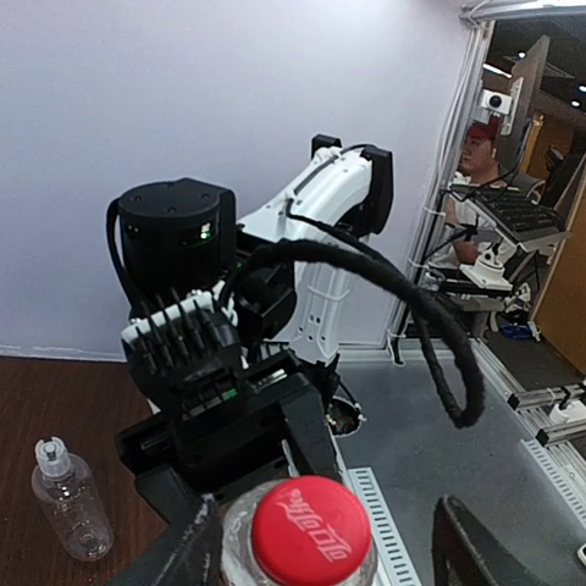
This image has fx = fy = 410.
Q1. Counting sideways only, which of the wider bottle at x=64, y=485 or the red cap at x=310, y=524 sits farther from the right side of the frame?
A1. the wider bottle

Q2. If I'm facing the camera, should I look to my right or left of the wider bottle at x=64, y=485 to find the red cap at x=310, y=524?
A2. left

